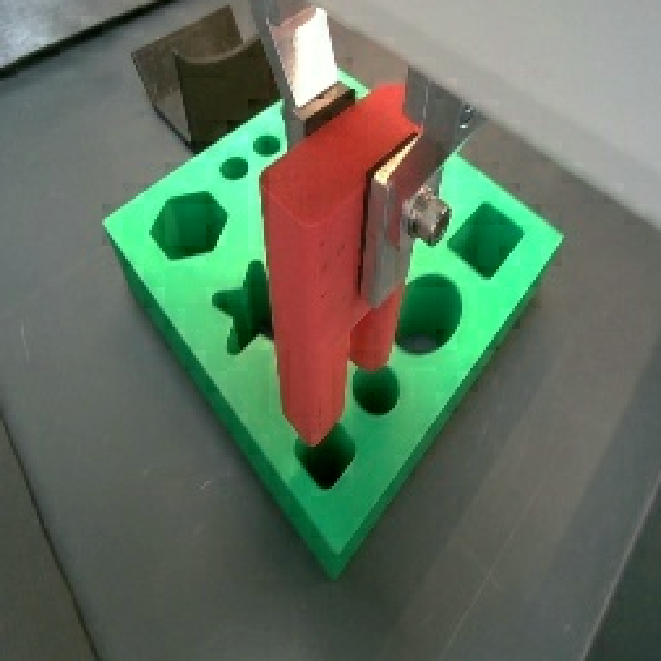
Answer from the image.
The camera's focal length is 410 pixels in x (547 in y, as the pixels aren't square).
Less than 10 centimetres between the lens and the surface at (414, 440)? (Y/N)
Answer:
N.
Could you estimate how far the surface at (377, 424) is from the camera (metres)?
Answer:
0.219 metres.
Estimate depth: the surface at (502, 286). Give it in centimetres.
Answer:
26.5 centimetres.
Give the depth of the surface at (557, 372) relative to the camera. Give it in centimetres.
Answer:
29.7 centimetres.
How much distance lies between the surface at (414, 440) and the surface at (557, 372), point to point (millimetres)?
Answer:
147 millimetres.
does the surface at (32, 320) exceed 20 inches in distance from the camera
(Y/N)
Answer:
N.
